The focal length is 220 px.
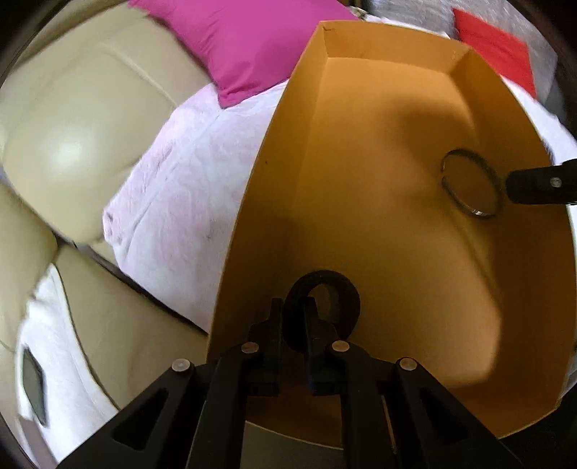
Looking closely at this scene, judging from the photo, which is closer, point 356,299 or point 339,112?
point 356,299

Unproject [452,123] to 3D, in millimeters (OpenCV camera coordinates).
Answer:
(155, -117, 140)

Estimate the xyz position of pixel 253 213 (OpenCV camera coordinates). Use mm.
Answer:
(-17, -17, 110)

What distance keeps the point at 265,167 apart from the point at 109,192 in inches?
8.38

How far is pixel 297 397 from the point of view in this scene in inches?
4.30

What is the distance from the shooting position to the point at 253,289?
0.117 metres

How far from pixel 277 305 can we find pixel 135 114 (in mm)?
272

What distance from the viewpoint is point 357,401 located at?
0.159 ft

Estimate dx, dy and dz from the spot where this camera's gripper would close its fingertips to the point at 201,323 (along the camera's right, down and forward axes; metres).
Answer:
(-0.068, 0.025, 0.028)

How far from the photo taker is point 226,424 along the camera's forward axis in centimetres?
4.1

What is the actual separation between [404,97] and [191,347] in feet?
0.952

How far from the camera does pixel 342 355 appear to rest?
0.069 metres

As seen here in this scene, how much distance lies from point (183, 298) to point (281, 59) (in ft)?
0.954

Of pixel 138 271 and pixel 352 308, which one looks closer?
pixel 352 308

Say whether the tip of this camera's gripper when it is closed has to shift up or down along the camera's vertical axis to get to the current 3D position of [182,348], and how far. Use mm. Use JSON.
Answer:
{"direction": "down", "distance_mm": 34}

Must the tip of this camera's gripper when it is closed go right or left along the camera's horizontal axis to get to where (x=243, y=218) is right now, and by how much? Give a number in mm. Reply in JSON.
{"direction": "left", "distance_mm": 21}

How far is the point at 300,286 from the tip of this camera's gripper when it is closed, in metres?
0.021

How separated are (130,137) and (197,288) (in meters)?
0.201

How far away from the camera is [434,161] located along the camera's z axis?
132mm

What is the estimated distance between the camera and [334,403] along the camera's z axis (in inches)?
4.15

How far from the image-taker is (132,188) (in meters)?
0.191

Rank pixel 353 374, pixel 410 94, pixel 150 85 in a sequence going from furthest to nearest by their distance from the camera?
pixel 150 85, pixel 410 94, pixel 353 374

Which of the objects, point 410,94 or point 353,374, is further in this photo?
point 410,94

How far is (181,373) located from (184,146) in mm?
222

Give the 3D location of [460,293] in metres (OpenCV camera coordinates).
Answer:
(0.098, 0.026, 0.096)

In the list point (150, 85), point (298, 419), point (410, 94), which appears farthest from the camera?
point (150, 85)

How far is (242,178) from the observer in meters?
0.170
